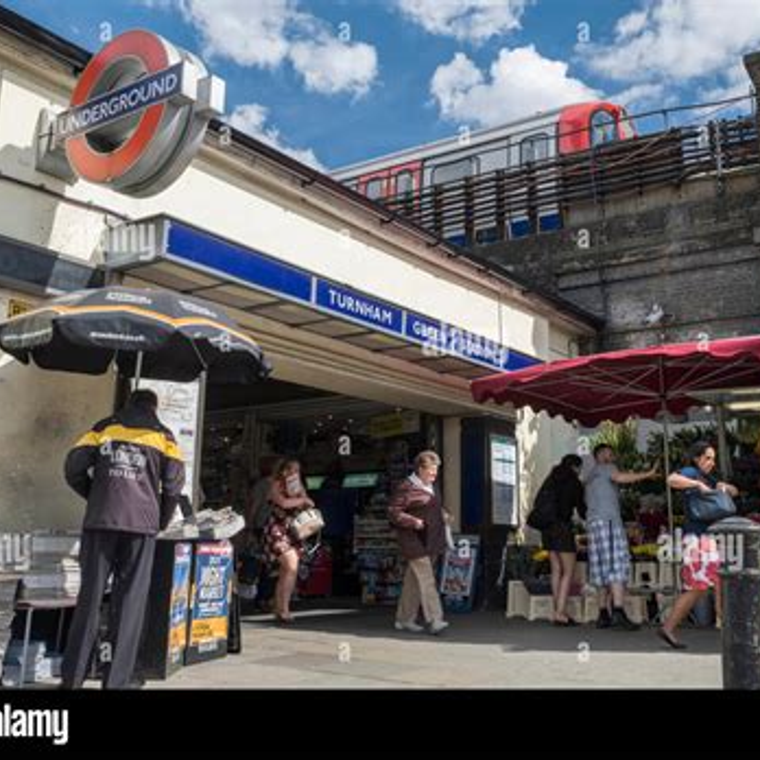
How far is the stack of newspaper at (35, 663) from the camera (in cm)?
539.1
